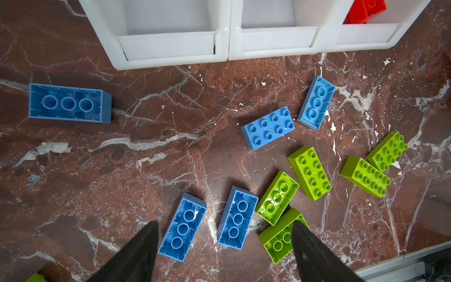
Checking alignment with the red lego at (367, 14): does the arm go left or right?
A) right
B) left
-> A) right
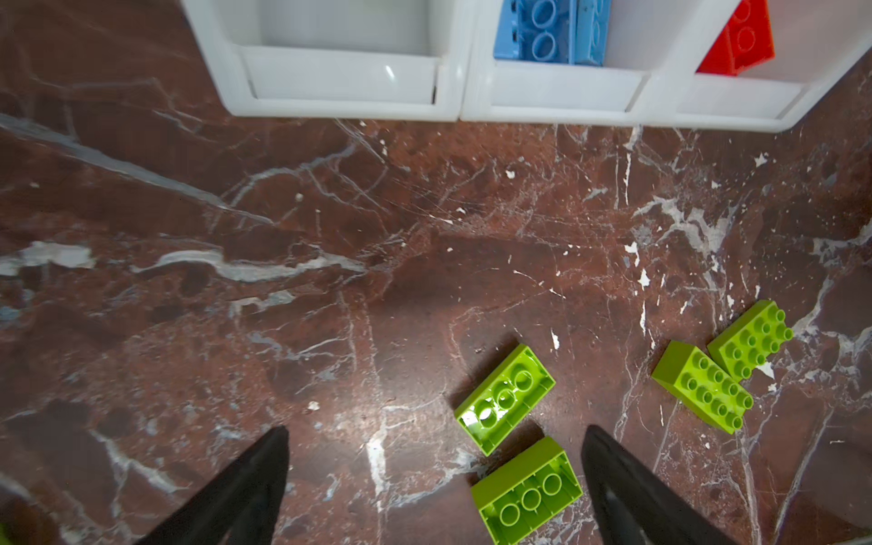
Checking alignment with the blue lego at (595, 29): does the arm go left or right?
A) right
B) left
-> A) right
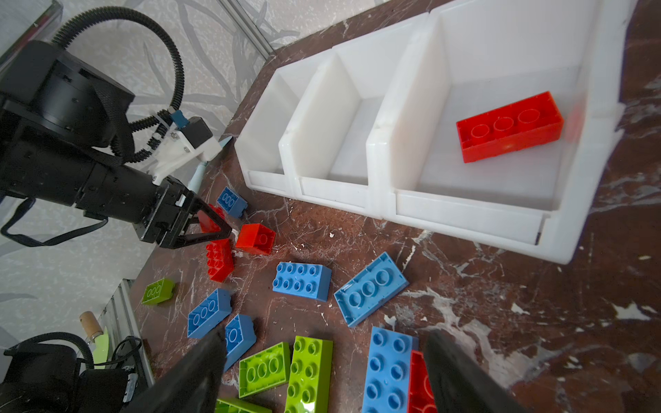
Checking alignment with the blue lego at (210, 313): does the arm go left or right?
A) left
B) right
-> A) left
